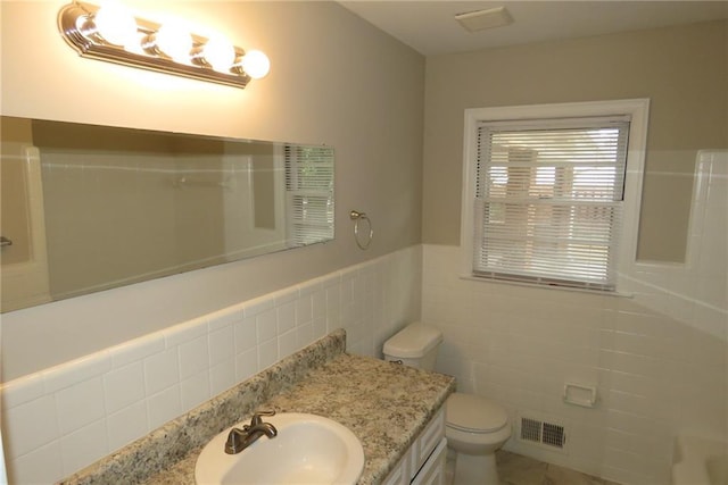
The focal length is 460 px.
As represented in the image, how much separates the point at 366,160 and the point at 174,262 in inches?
46.7

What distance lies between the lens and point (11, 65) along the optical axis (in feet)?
3.09

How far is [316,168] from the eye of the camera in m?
1.93

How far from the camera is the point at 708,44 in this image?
2221mm

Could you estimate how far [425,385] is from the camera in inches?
70.6

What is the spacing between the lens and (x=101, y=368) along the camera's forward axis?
1.14 metres

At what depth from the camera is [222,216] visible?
63.2 inches

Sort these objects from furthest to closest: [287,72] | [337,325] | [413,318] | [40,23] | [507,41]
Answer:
1. [413,318]
2. [507,41]
3. [337,325]
4. [287,72]
5. [40,23]

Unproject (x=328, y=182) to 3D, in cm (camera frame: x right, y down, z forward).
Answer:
(-16, -26, 200)

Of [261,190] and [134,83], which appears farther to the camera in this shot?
[261,190]

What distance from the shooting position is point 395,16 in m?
2.15

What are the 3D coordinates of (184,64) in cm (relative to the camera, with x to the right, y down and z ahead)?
(-48, -48, 125)

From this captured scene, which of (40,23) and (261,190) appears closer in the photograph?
(40,23)

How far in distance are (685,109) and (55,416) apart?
282 cm

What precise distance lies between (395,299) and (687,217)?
5.14 ft

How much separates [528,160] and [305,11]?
1.55 meters

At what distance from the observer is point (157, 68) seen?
120 cm

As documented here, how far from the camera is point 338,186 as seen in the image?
208 centimetres

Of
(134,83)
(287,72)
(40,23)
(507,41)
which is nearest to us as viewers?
(40,23)

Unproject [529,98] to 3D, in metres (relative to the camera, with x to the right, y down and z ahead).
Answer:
(0.94, -0.82, 2.62)

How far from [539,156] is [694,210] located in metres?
0.81

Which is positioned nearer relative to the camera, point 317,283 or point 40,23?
point 40,23

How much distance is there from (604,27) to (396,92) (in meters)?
1.08
